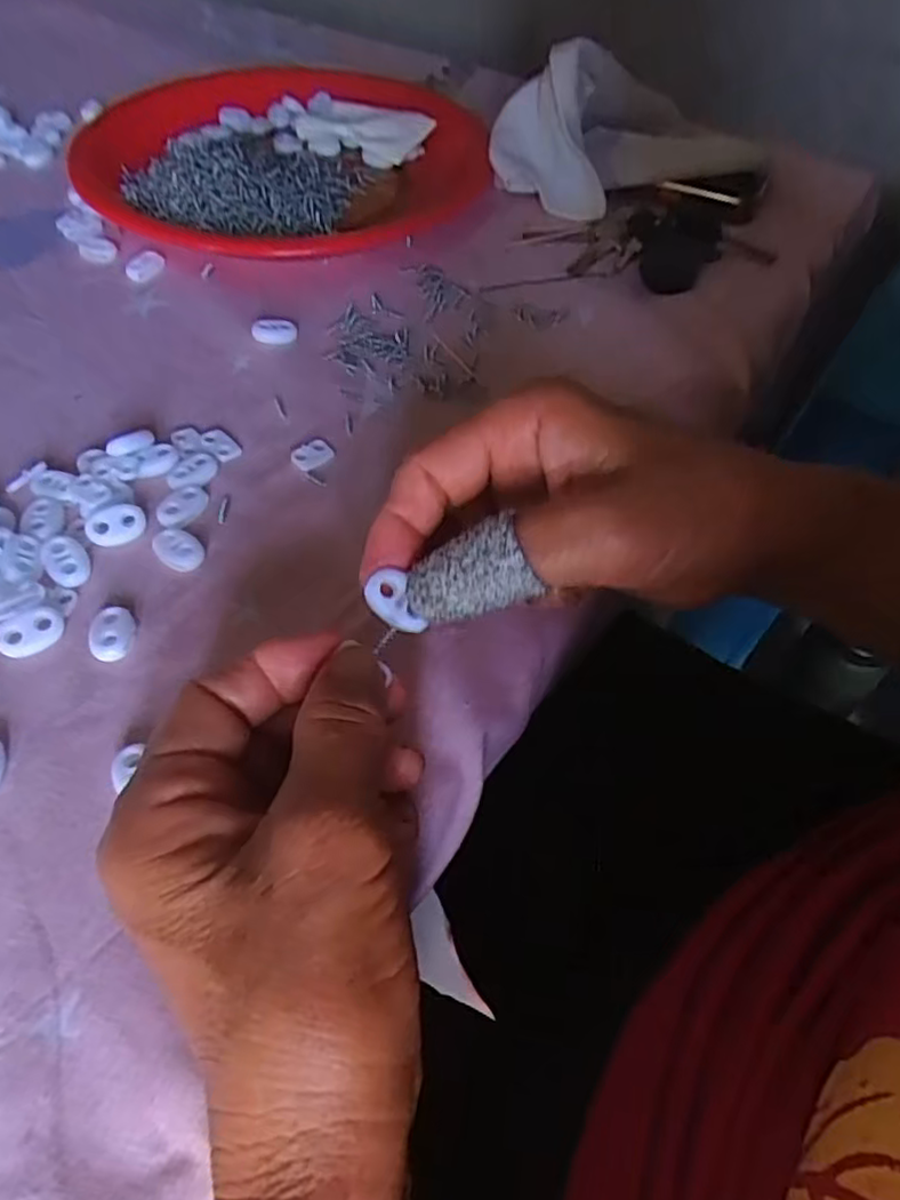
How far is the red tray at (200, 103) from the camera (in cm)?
47.9
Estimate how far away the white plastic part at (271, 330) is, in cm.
37.9
